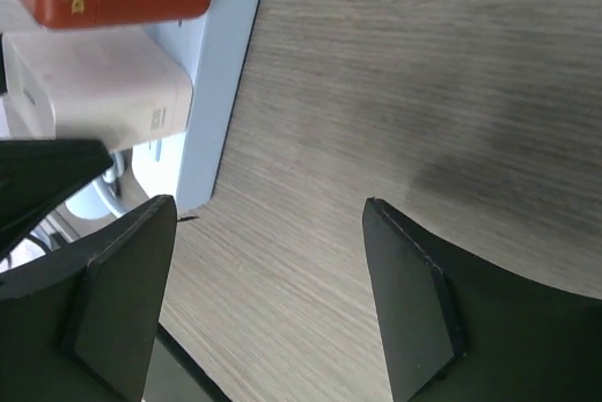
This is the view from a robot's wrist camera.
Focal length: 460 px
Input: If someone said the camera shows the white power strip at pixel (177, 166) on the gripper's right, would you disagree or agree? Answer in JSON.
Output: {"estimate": "disagree"}
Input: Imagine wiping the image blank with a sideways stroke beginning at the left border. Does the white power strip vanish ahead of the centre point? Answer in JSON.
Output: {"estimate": "yes"}
